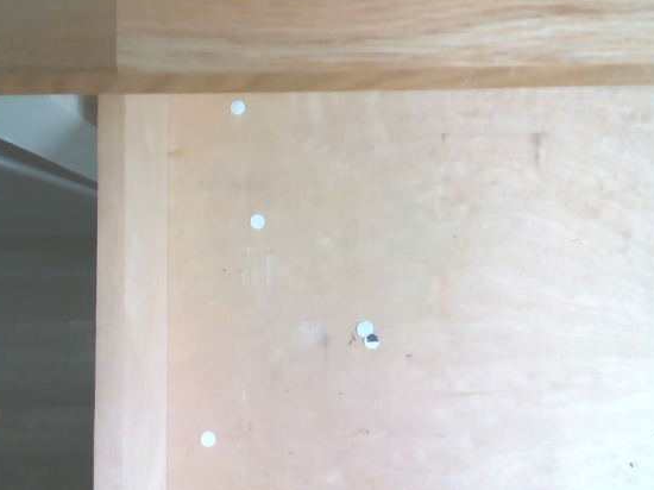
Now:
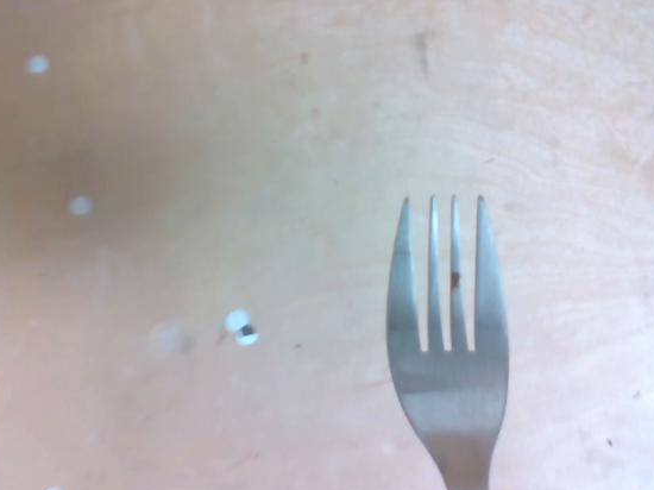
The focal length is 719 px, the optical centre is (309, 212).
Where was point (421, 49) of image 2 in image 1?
[536, 145]
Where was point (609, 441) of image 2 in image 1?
[631, 464]
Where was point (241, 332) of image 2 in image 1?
[367, 338]
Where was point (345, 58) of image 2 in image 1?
[476, 142]
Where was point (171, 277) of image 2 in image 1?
[319, 288]
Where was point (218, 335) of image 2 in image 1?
[349, 338]
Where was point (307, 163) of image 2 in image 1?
[435, 218]
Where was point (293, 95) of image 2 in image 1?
[432, 164]
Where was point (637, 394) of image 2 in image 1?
out of view
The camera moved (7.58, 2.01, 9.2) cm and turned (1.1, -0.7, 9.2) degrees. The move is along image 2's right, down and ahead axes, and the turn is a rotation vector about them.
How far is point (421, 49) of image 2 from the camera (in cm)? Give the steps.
Match in image 1: (536, 145)
Lens distortion: small
With the camera's turn undone = (536, 145) rotated by (-1.1, 0.7, -9.2) degrees = (533, 122)
Shift in x = 533 - 421 = 112 px
Pixels from centre = 533 - 309 = 224 px
Depth = (focal length × move right - pixels from centre × move ahead) / shift = (719 × 7.58 - 224 × 9.2) / 112 = (5450.02 - 2060.8) / 112 = 3389.22 / 112 = 30.3 cm
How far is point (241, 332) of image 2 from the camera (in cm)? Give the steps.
Match in image 1: (367, 338)
Lens distortion: small
With the camera's turn undone = (367, 338) rotated by (-1.1, 0.7, -9.2) degrees = (397, 341)
Shift in x = 397 - 241 = 156 px
Pixels from centre = 397 - 309 = 88 px
Depth = (focal length × move right - pixels from centre × move ahead) / shift = (719 × 7.58 - 88 × 9.2) / 156 = (5450.02 - 809.6) / 156 = 4640.42 / 156 = 29.7 cm
